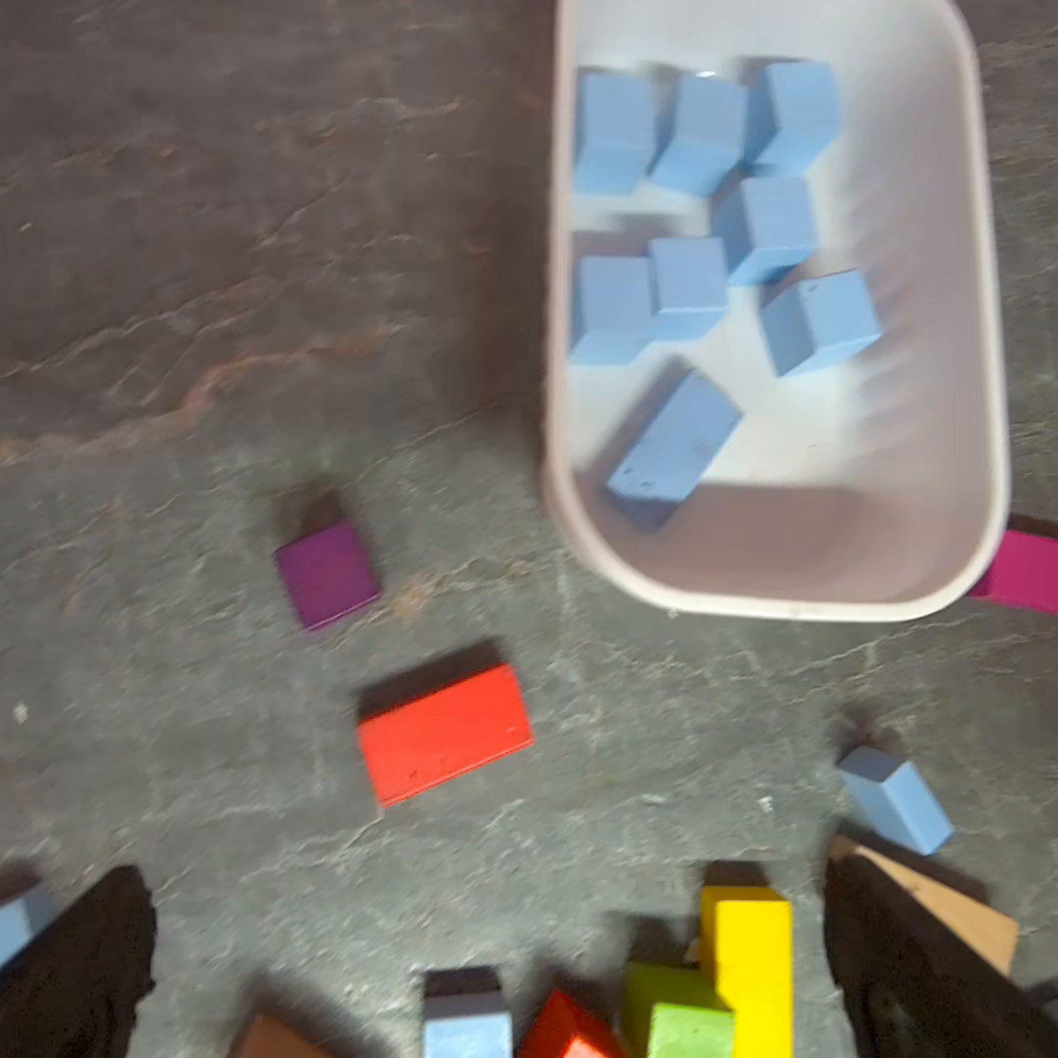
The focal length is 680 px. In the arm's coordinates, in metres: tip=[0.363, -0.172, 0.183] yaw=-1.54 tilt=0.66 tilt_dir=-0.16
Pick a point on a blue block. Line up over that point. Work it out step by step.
Blue block: at (763, 216)
Where the gripper would land: (427, 739)
Offset right in the image ≈ 0.133 m
Offset up in the image ≈ 0.192 m
Image right, in the arm's axes = (cos(yaw), sin(yaw)) = (cos(-1.54), sin(-1.54)) = (0.031, -1.000)
Image up, in the arm's axes = (-sin(yaw), cos(yaw)) = (1.000, 0.031)
Move = offset right × image right + offset up × image up = 0.133 × (0.031, -1.000) + 0.192 × (1.000, 0.031) = (0.196, -0.127) m
New position = tip + move = (0.363, -0.172) + (0.196, -0.127) = (0.559, -0.299) m
Length of the move = √(0.196² + (-0.127)²) = 0.234 m
Lined up to begin with (within 0.02 m)? 0.234 ≥ 0.02, so no
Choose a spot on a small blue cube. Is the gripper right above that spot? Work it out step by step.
Small blue cube: at (817, 321)
Where the gripper would land: (427, 739)
Offset right in the image ≈ 0.154 m
Offset up in the image ≈ 0.150 m
Image right, in the arm's axes = (cos(yaw), sin(yaw)) = (cos(-1.54), sin(-1.54)) = (0.031, -1.000)
Image up, in the arm's axes = (-sin(yaw), cos(yaw)) = (1.000, 0.031)
Move = offset right × image right + offset up × image up = 0.154 × (0.031, -1.000) + 0.150 × (1.000, 0.031) = (0.155, -0.149) m
New position = tip + move = (0.363, -0.172) + (0.155, -0.149) = (0.518, -0.321) m
Length of the move = √(0.155² + (-0.149)²) = 0.215 m
Lined up (within 0.02 m)? 0.215 ≥ 0.02, so no
